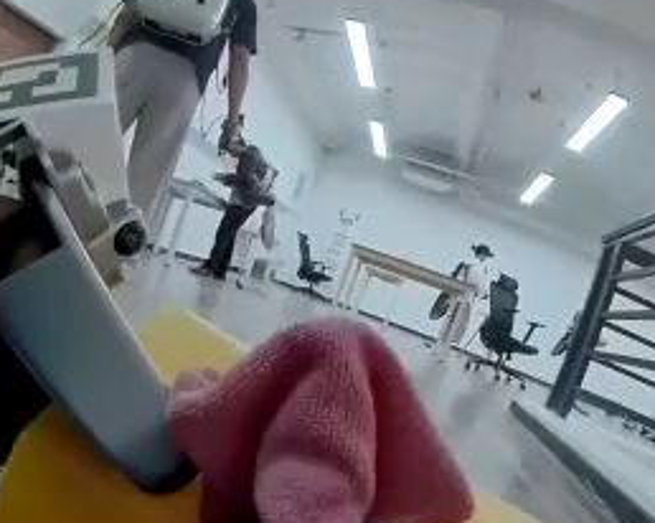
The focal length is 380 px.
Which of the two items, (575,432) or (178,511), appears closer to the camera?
(178,511)

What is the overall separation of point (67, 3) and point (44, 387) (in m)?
3.387

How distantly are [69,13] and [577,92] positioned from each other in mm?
4830

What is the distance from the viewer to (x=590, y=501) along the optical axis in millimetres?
752

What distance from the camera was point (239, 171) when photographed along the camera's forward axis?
3504 mm

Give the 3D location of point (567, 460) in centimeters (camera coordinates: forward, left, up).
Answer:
(102.7, -79.4, -61.5)

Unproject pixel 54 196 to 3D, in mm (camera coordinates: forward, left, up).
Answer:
(106, 85, 23)

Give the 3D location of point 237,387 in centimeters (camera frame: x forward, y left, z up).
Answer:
(9.2, 2.3, -3.2)

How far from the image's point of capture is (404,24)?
384.8 centimetres

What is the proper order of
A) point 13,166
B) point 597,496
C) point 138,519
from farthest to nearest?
point 597,496, point 13,166, point 138,519

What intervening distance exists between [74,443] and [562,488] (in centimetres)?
112.8

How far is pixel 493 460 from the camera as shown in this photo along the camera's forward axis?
876 millimetres

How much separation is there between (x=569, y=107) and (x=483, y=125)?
1.246m

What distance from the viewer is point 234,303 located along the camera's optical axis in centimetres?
238.3

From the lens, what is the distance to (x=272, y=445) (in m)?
0.085

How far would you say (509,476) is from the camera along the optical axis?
78.6 cm

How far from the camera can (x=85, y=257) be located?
98mm

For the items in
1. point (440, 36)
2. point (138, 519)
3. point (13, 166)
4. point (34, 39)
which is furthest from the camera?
point (440, 36)

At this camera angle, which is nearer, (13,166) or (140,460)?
(140,460)

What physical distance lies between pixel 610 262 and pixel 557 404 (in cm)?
69.7

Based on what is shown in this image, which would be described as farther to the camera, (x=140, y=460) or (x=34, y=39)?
(x=34, y=39)

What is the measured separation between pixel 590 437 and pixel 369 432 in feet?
5.388

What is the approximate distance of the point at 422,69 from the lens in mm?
4493
